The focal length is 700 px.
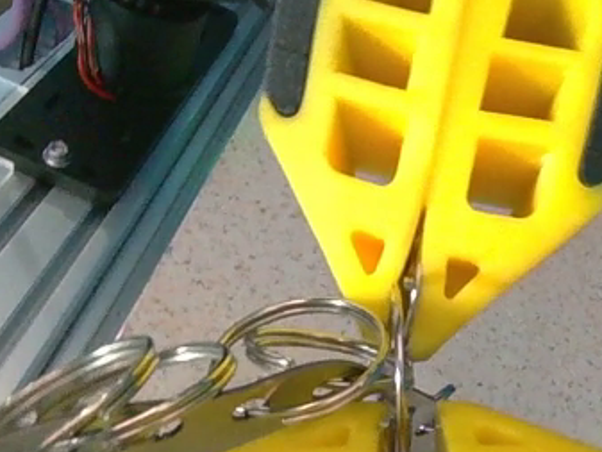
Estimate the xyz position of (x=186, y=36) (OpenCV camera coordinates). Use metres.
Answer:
(-0.062, -0.104, 0.390)

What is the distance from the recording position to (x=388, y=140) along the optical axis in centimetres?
9.9

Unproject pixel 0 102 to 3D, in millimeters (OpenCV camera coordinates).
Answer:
(-159, -67, 394)

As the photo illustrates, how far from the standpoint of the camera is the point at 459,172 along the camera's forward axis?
0.305ft

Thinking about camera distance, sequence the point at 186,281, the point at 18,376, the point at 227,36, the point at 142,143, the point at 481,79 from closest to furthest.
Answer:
the point at 481,79, the point at 18,376, the point at 186,281, the point at 142,143, the point at 227,36

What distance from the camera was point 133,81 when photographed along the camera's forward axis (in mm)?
403

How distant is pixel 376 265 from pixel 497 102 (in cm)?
2.9

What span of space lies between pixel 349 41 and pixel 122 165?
11.91 inches

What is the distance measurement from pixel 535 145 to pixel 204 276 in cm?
29.1

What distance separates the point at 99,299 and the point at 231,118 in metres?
0.153

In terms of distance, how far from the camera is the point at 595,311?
44.7 centimetres

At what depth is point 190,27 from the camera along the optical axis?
385mm

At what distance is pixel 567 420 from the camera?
1.260 feet

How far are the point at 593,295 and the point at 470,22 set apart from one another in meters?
0.414

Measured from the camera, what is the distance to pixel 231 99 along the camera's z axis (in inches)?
18.05

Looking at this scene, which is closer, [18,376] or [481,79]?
[481,79]

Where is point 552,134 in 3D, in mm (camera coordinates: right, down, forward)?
(34, -12, 89)

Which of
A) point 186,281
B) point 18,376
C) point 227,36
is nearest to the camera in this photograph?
point 18,376

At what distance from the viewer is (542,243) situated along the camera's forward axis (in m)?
0.093

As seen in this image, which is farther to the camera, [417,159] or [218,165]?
[218,165]

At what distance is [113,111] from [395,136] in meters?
0.330

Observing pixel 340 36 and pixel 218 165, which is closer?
pixel 340 36

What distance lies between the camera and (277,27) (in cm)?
9.6
